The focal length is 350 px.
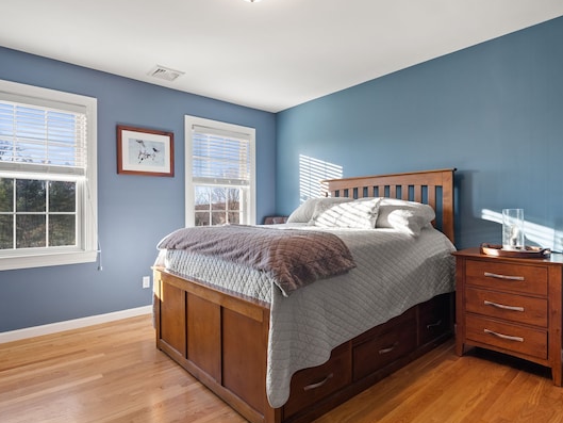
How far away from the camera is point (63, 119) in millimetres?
2986

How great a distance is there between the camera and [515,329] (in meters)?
2.24

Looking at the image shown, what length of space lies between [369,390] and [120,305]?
2.45 meters

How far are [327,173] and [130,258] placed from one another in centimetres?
232

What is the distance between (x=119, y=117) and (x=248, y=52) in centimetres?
142

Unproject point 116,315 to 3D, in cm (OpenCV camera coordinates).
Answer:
(-159, 100, 324)

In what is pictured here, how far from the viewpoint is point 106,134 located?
321cm

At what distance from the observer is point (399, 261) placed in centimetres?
223

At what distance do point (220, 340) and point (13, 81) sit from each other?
2694mm

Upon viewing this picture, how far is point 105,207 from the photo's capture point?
3210 mm

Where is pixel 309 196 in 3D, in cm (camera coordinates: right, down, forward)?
(33, -18, 423)

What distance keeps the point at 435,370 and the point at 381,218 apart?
1.09 metres

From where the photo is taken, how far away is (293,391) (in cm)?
162

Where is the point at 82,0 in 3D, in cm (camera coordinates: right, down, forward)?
(-124, -131, 210)

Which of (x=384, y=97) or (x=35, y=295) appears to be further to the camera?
(x=384, y=97)

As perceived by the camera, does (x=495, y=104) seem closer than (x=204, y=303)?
No

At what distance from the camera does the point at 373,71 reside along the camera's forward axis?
3363 mm

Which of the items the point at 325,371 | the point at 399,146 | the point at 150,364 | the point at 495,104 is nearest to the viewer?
the point at 325,371

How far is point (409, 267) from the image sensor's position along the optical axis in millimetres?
2279

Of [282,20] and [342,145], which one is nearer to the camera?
[282,20]

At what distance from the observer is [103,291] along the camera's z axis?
3186 mm

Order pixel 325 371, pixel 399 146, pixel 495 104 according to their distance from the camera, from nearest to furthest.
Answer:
pixel 325 371, pixel 495 104, pixel 399 146

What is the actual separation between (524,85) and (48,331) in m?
4.24
